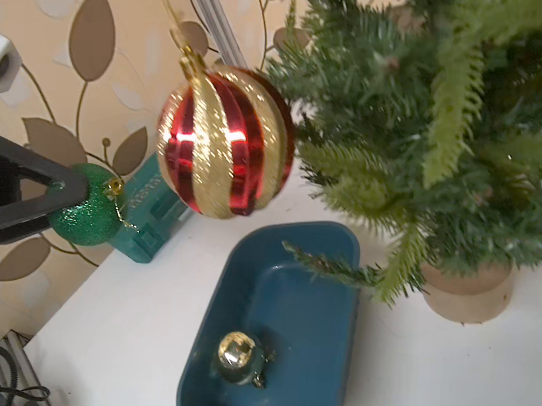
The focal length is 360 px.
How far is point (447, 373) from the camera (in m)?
0.33
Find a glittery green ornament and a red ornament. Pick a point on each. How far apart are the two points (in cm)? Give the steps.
Glittery green ornament: pixel (86, 224), depth ≈ 24.6 cm
Red ornament: pixel (225, 140), depth ≈ 17.3 cm
Offset in the image plane ≈ 10.3 cm
Depth offset = 24.6 - 17.3 = 7.3 cm
Straight-line distance = sqrt(offset in the image plane^2 + depth offset^2) = sqrt(10.3^2 + 7.3^2) = 12.6 cm
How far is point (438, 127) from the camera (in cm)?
13.8
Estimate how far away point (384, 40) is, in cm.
17.0
